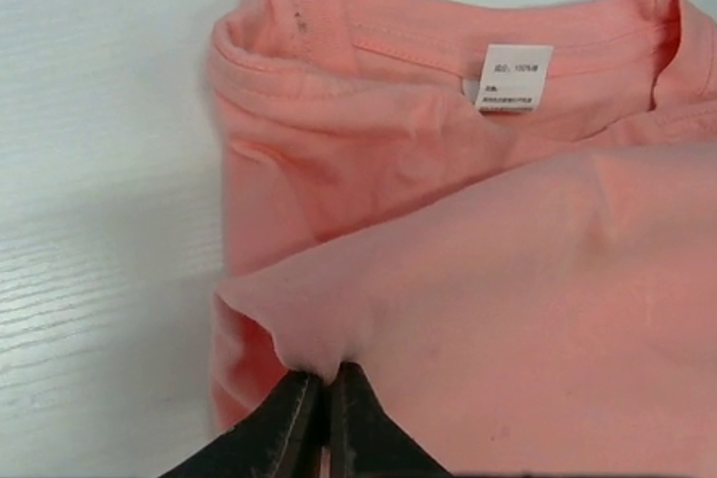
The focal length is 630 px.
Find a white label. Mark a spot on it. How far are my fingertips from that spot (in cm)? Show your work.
Where the fingertips would meet: at (329, 373), depth ≈ 14.9 cm
White label: at (514, 70), depth ≈ 22.2 cm
Ahead = object depth - fingertip depth = 22.2 - 14.9 = 7.3 cm
Right of the fingertips ≈ 6.3 cm
Down from the fingertips ≈ -9.9 cm
Straight-line distance = √(ahead² + right² + down²) = √(7.3² + 6.3² + (-9.9)²) = 13.8 cm
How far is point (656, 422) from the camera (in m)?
0.219
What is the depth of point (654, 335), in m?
0.212
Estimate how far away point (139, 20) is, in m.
0.193
